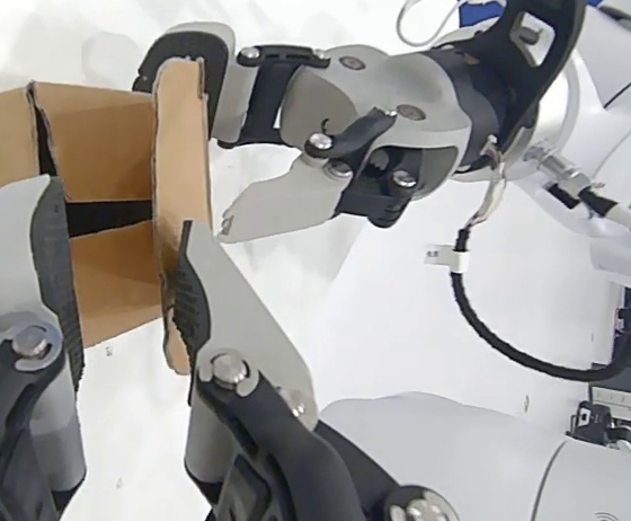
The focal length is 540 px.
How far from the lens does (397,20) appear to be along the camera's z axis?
560mm

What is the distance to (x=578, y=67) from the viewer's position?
0.914ft

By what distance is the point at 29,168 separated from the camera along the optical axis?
14.5cm

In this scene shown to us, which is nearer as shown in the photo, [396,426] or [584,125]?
[584,125]

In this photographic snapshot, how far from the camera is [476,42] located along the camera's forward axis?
10.67 inches

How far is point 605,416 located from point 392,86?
285.67 inches

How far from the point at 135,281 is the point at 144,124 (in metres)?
0.053

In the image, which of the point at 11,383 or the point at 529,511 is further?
the point at 529,511

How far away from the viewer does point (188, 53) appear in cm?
22.1

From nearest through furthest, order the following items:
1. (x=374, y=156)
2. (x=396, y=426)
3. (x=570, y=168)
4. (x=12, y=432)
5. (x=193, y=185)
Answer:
1. (x=12, y=432)
2. (x=193, y=185)
3. (x=374, y=156)
4. (x=570, y=168)
5. (x=396, y=426)

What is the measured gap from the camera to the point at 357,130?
213 millimetres

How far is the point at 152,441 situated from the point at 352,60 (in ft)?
0.752

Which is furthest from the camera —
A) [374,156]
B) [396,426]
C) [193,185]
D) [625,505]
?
[396,426]

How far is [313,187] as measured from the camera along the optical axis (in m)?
0.203

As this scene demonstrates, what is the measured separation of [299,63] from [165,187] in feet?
0.420

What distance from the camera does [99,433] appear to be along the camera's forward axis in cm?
27.0

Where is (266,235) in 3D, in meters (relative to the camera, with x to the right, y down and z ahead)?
(-0.017, -0.009, 0.197)

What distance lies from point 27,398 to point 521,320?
4678mm

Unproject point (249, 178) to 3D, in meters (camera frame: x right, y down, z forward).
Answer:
(-0.043, -0.055, 0.371)

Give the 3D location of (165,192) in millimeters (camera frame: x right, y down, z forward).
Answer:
(-37, -17, 134)

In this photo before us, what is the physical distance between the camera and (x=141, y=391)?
29.5 centimetres
